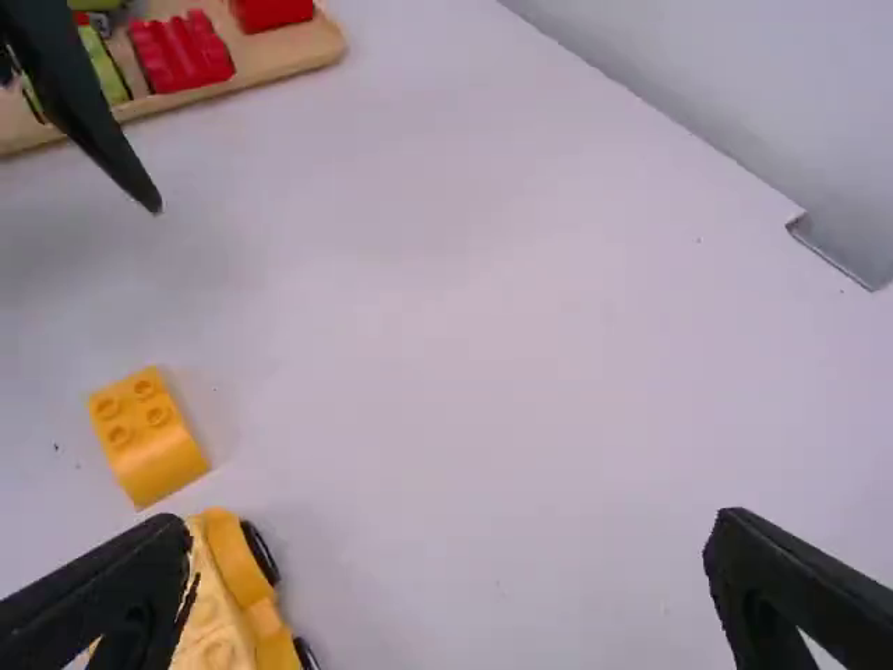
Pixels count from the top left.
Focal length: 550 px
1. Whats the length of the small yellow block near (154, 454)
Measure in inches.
2.1
